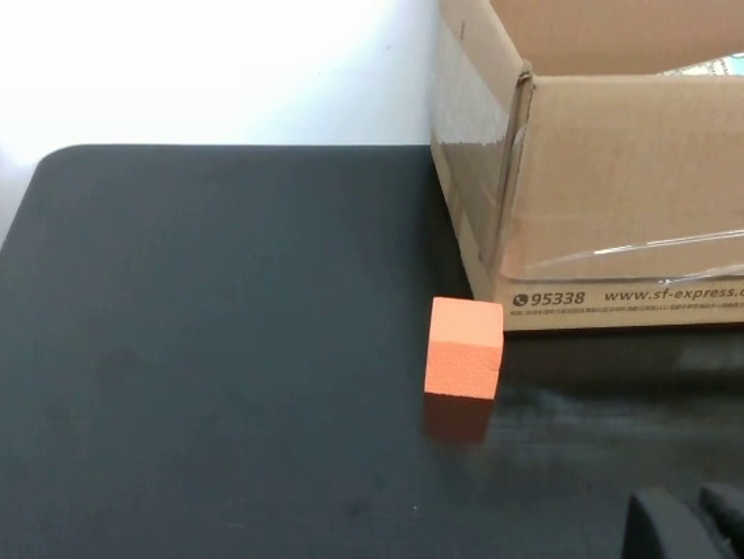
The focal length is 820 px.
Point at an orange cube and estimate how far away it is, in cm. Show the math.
Location: (466, 345)
Opposite edges: (459, 397), (470, 300)
Span in pixels = √((470 - 459)² + (397 - 300)²) = 98 px
Actual span ≈ 5.1 cm
Depth = focal length × actual span / span in pixels = 820 × 5.1 / 98 = 42.7 cm
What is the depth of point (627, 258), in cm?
43.1
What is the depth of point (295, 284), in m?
0.499
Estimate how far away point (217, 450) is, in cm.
39.5
